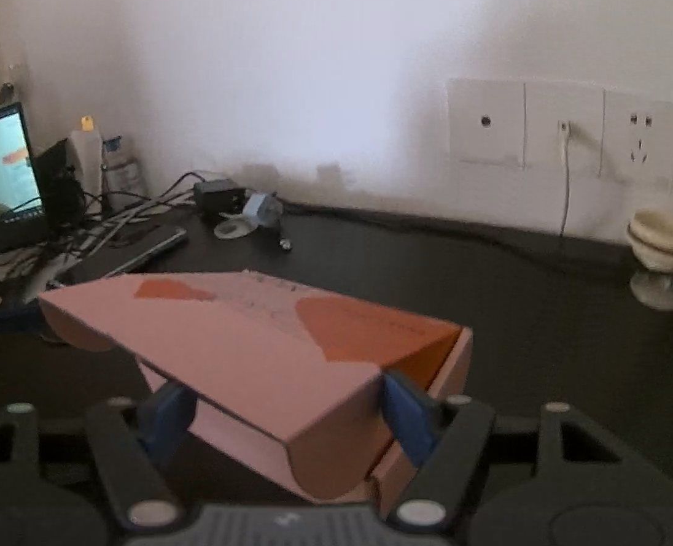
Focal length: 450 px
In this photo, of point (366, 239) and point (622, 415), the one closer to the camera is point (622, 415).
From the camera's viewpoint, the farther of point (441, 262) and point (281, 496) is point (441, 262).
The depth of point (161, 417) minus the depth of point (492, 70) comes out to -32.7 cm.
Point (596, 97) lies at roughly 37.5 cm from the camera.
